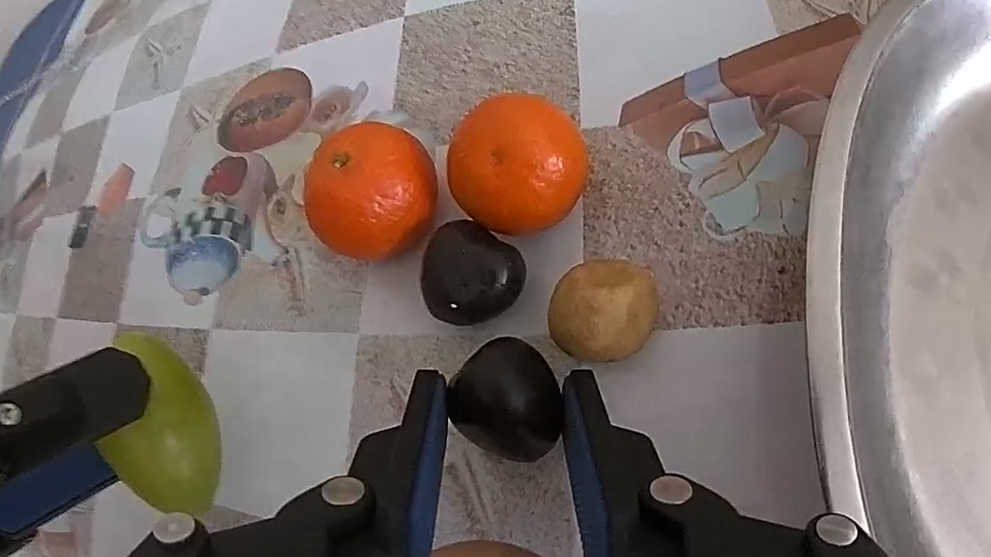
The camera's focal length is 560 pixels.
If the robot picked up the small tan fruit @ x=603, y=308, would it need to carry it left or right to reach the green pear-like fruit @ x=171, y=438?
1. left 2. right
1
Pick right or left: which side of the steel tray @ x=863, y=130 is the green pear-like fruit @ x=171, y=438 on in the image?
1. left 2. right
1
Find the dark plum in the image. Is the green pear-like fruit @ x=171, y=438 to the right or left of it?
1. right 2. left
2
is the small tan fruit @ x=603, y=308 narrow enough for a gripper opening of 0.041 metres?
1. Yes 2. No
1
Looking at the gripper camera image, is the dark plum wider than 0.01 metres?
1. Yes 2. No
1
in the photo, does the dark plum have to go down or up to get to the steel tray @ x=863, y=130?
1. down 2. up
2
